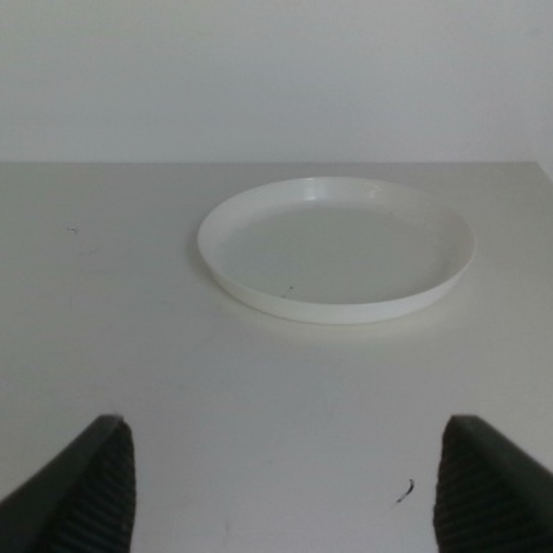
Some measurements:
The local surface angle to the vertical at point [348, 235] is 90°.
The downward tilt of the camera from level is 31°.
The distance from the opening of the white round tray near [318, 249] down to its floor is 16 mm.
